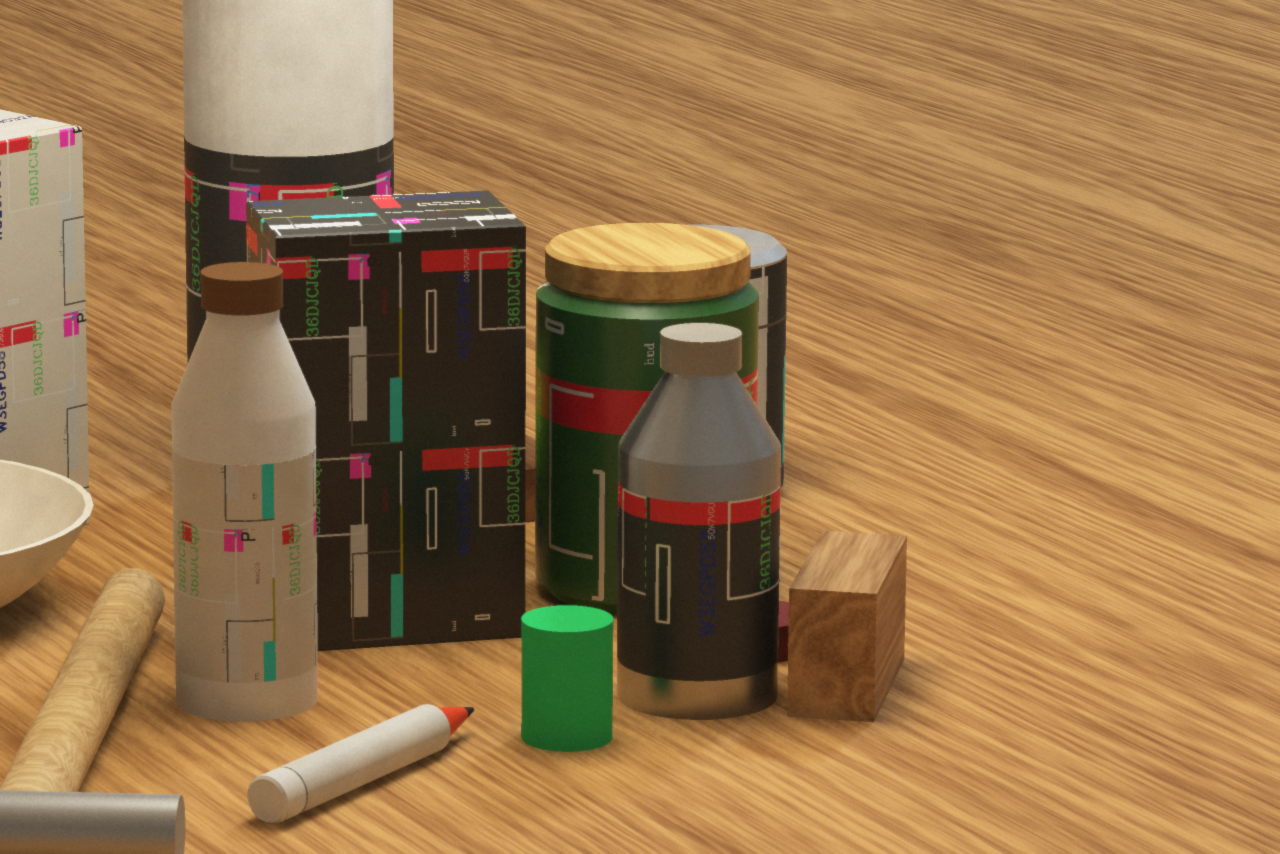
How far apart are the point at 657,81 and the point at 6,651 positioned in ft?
3.906

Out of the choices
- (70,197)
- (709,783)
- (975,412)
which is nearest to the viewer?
(709,783)

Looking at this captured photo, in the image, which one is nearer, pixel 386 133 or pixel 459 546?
pixel 459 546

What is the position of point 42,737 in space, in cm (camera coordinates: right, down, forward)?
(-20.9, 10.8, 180.5)

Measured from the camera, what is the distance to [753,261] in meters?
2.164

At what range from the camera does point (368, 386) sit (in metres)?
1.968

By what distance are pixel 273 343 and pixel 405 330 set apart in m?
0.093

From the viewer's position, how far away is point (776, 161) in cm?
288.8

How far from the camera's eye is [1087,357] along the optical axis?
96.63 inches

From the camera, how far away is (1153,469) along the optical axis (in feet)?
7.411

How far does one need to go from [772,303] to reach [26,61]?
42.82 inches

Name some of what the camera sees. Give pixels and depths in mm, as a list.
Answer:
- block (846, 626): 1903 mm
- bottle (244, 509): 1885 mm

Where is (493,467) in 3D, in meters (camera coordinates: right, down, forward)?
(-0.056, 0.016, 1.989)

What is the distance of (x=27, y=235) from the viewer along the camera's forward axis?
2.106 metres

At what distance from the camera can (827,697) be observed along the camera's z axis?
1911mm

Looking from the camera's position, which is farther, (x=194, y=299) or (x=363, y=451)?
(x=194, y=299)

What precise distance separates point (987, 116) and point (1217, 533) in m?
0.886

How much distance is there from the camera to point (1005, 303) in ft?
8.400
